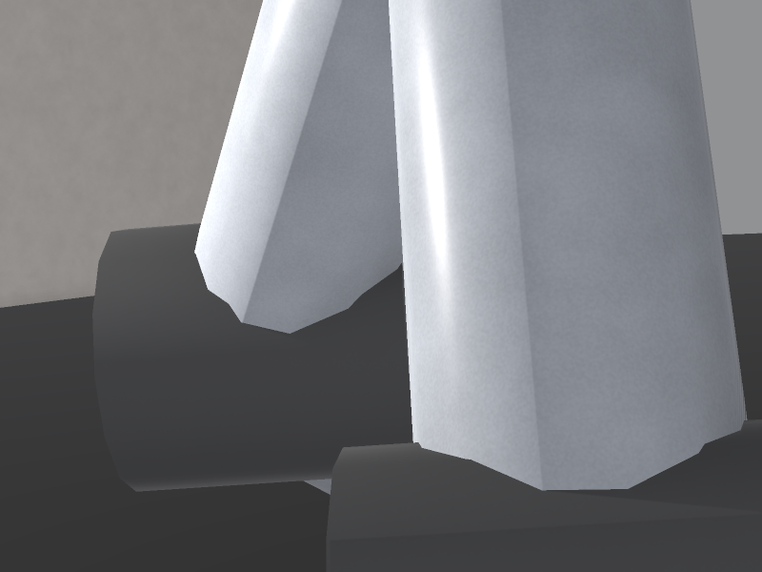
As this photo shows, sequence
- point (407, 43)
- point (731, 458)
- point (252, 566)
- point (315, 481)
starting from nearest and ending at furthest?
point (731, 458), point (407, 43), point (315, 481), point (252, 566)

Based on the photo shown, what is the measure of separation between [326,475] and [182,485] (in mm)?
52

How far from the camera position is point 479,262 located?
11.29 inches

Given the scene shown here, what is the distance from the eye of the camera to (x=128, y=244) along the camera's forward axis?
0.475m

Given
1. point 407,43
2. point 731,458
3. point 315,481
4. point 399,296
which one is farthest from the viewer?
point 315,481

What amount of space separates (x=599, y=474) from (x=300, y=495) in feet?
2.957

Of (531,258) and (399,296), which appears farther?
(399,296)

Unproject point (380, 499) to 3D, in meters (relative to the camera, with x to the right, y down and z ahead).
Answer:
(0.000, 0.042, 0.269)

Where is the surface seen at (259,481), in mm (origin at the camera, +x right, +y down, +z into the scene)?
(-43, 69, 486)

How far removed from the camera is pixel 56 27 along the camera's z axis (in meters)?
4.149

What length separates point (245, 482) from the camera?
0.486 metres

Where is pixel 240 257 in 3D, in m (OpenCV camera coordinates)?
(-0.045, -0.009, 0.442)

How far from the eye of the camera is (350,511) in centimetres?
26.7

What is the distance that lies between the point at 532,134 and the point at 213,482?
0.238 meters

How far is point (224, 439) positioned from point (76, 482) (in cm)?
86.6

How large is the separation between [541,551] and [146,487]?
0.259m

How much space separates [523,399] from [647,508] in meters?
0.033

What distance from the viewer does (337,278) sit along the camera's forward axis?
1.441ft

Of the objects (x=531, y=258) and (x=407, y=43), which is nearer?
(x=531, y=258)

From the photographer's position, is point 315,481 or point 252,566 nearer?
point 315,481

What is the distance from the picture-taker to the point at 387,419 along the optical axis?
0.451 metres

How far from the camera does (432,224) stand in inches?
11.80

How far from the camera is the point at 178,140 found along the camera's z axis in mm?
4452
